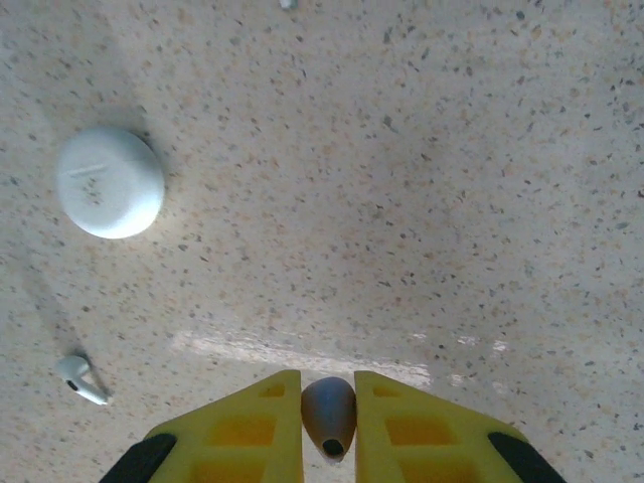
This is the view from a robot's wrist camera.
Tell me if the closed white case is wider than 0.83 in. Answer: yes
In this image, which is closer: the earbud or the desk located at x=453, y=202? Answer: the earbud
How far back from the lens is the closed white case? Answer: 6.5 in
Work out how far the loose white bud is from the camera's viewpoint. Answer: 8.2 in
